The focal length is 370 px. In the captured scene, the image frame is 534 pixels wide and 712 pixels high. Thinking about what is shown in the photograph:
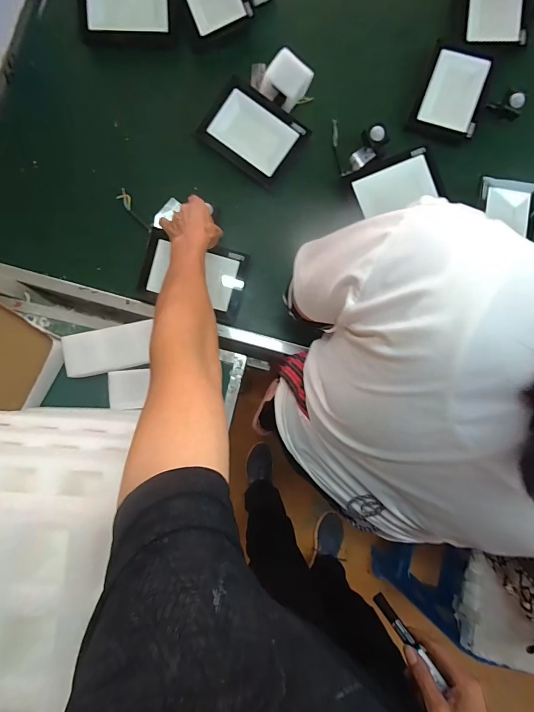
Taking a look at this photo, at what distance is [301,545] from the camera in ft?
4.568

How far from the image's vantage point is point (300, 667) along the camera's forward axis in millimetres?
233

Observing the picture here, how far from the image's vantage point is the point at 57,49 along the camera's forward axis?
728 mm

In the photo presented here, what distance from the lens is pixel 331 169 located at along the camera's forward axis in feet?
2.308

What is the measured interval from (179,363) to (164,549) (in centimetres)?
15.9

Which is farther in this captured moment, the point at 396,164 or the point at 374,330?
the point at 396,164

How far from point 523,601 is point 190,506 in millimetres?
919

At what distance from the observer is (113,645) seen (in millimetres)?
174

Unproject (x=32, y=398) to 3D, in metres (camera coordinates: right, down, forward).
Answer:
(-0.401, 0.072, 0.633)

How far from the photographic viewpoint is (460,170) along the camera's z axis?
705 mm

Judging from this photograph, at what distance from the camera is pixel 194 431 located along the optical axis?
0.924 ft

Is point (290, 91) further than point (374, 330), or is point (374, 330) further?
point (290, 91)

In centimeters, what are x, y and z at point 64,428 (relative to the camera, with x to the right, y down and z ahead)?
(-26.6, 9.6, 48.6)

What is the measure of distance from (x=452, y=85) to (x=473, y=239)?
26.55 inches

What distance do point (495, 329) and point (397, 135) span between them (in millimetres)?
622

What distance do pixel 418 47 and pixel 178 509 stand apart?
925 millimetres

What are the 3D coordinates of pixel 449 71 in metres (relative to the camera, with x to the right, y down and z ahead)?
(0.356, -0.555, 0.721)

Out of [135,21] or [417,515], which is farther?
[135,21]

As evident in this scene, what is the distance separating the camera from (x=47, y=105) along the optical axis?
2.363 ft

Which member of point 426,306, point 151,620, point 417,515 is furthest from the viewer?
point 417,515

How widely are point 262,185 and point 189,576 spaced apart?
666 millimetres

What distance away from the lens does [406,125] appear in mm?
728

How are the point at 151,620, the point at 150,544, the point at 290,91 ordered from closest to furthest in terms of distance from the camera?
the point at 151,620 < the point at 150,544 < the point at 290,91
